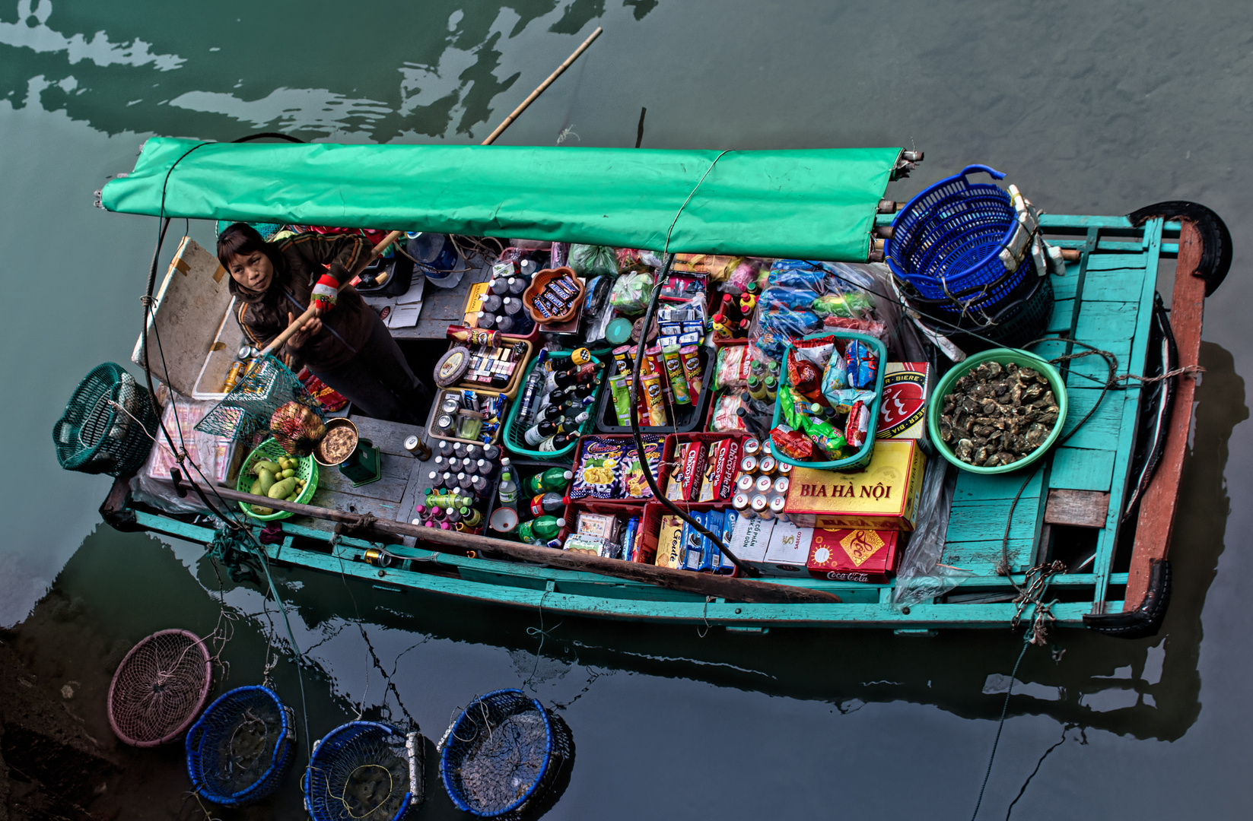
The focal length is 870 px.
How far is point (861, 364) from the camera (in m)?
4.906
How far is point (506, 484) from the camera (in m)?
5.895
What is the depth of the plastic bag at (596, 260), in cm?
635.2
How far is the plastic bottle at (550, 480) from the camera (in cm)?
581.2
